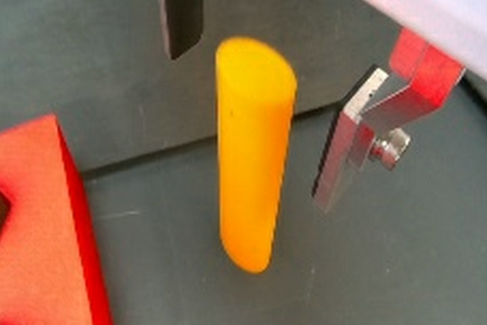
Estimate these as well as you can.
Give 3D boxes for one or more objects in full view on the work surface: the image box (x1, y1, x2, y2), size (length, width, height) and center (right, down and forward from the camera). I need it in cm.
- orange cylinder: [216, 38, 297, 274], [3.3, 2.3, 10.0], [0.3, 0.8, 16.4] cm

